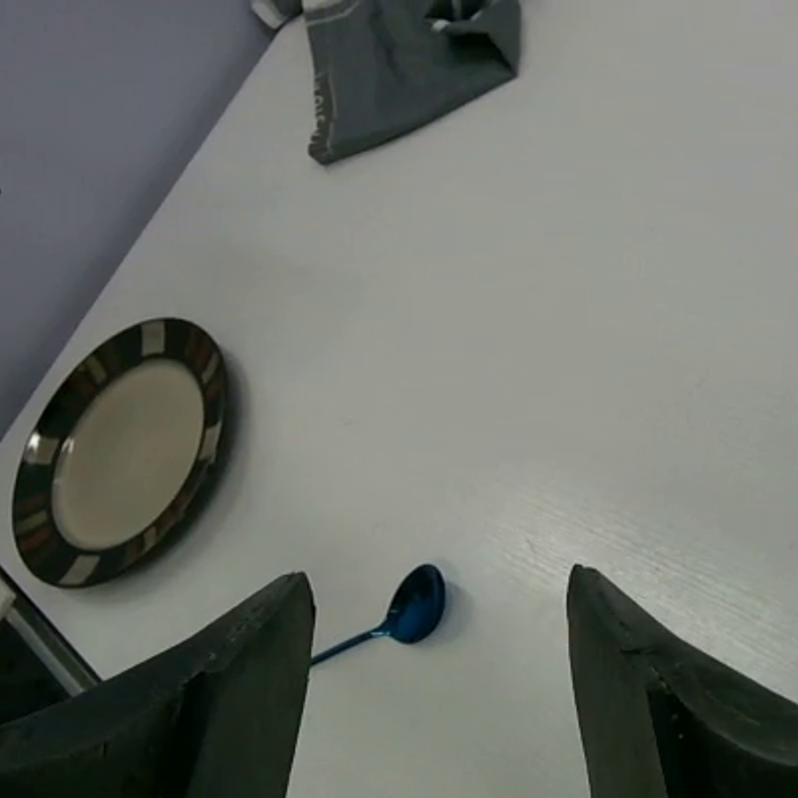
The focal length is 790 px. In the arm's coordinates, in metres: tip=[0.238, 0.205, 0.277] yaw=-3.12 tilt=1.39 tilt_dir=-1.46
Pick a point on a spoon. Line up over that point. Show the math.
Spoon: pixel (415, 609)
Spot straight below the gripper: (714, 767)
Offset right in the image ≈ -0.145 m
Offset up in the image ≈ 0.092 m
Image right, in the arm's axes = (cos(yaw), sin(yaw)) = (cos(-3.12), sin(-3.12)) = (-1.000, -0.022)
Image up, in the arm's axes = (-sin(yaw), cos(yaw)) = (0.022, -1.000)
Move = offset right · image right + offset up · image up = -0.145 · (-1.000, -0.022) + 0.092 · (0.022, -1.000) = (0.147, -0.089) m
Goal = tip + move = (0.238, 0.205) + (0.147, -0.089) = (0.385, 0.116) m
Length of the move = √(0.147² + (-0.089)²) = 0.172 m
Lined up before moving (within 0.02 m)? 0.172 ≥ 0.02, so no
